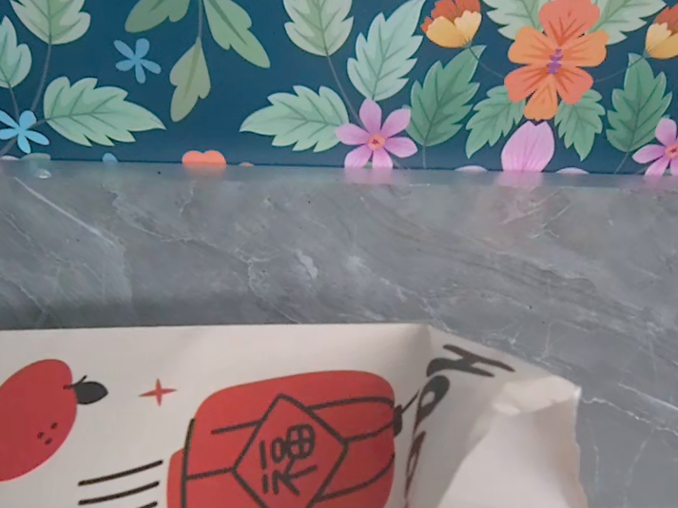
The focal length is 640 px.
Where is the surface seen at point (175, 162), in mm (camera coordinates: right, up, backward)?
(-119, 58, -502)

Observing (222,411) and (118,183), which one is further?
(118,183)

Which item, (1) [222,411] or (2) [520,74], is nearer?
(1) [222,411]

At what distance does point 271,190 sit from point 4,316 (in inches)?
7.35

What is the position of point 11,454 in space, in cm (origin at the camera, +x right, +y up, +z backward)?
(-11.3, -6.6, -22.1)

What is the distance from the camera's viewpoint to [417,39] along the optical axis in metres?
0.466

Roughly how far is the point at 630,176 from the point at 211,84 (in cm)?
33.6

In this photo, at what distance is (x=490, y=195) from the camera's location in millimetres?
486

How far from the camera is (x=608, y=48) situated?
47.5 cm

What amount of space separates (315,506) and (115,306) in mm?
262

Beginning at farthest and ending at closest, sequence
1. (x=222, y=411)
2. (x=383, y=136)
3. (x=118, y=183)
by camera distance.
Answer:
(x=383, y=136) > (x=118, y=183) > (x=222, y=411)

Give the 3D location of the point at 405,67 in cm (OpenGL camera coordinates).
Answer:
(4.8, 11.8, -47.8)

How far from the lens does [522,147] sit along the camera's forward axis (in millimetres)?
522

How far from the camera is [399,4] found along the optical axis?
45.2 cm

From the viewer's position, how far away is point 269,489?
181 millimetres

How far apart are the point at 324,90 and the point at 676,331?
11.39 inches

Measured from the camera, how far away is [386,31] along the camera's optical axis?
1.515ft

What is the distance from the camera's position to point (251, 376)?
220mm

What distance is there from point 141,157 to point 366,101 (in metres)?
0.173

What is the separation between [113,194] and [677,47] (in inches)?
16.11

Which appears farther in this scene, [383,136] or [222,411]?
[383,136]

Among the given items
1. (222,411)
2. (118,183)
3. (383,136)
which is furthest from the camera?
(383,136)

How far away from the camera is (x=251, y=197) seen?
0.467 meters
